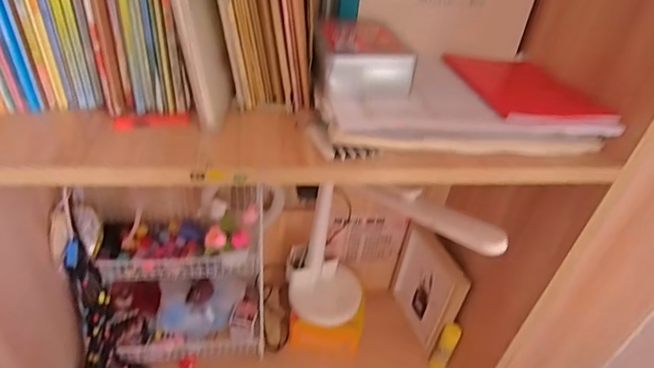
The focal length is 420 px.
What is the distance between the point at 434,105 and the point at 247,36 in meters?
0.198

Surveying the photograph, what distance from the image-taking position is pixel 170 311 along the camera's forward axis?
28.69 inches

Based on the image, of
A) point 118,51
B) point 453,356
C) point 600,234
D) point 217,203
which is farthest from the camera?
point 453,356

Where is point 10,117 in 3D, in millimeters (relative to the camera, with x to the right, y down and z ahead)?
(-301, -63, 389)

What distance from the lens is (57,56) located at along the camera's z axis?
38.2cm

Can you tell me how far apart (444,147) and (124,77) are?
31.9 cm

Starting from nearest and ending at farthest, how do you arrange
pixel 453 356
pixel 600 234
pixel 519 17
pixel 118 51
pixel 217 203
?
pixel 118 51 < pixel 600 234 < pixel 519 17 < pixel 217 203 < pixel 453 356

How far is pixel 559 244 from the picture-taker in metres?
0.523

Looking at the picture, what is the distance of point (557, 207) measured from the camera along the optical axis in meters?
0.525

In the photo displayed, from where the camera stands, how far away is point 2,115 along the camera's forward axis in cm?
38.6

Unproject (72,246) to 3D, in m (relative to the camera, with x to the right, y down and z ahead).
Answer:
(-0.396, 0.097, 0.641)

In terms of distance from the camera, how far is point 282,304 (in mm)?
843

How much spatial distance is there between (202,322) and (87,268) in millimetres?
209

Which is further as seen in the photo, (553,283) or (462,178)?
(553,283)

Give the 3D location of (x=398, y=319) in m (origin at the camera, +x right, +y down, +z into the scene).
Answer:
(0.152, 0.290, 0.898)

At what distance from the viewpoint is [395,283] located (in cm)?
92.6

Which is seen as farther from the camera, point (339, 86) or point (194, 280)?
point (194, 280)

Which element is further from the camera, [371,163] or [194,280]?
[194,280]

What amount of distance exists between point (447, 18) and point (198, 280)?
0.581 meters

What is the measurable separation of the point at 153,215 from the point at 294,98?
0.407 metres

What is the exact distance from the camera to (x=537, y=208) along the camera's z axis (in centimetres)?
56.1

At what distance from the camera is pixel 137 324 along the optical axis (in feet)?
2.544

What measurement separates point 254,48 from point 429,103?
0.185 metres
